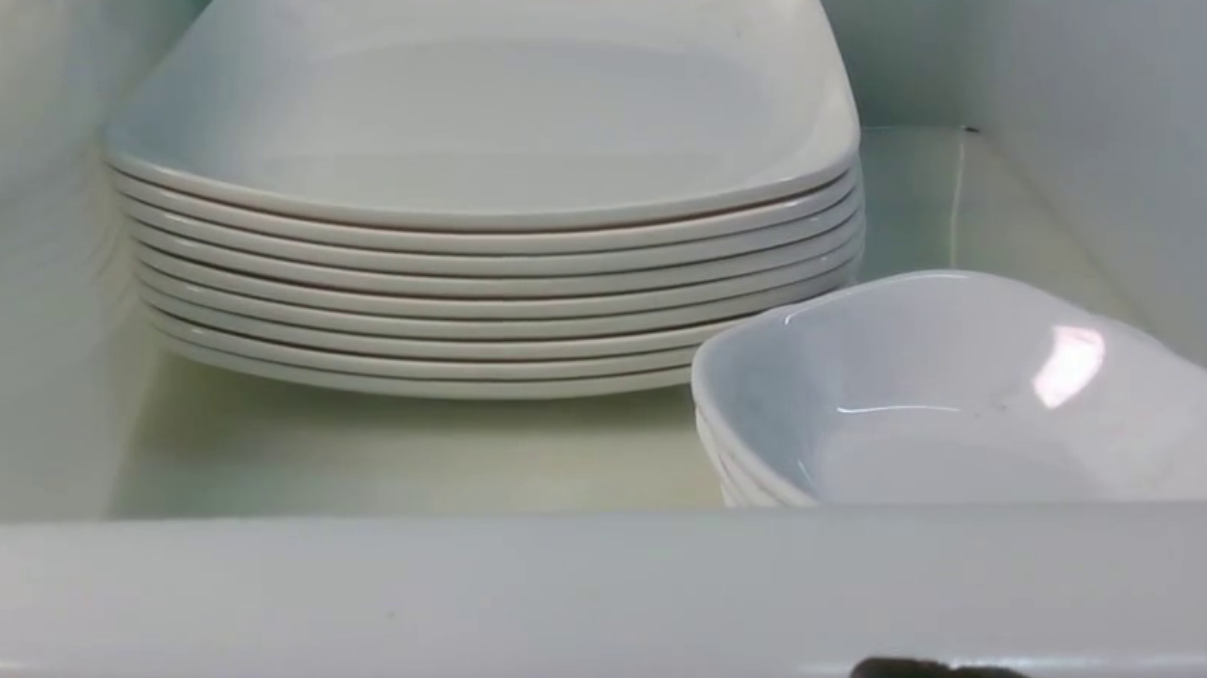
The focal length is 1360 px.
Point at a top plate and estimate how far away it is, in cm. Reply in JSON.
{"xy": [379, 94], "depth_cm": 49.0}
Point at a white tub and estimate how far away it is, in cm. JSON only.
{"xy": [118, 633], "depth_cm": 14.0}
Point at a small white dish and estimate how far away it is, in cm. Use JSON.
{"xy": [937, 388], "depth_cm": 36.9}
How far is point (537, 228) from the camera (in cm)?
37.3
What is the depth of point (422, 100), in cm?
48.2
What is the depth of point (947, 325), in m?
0.374
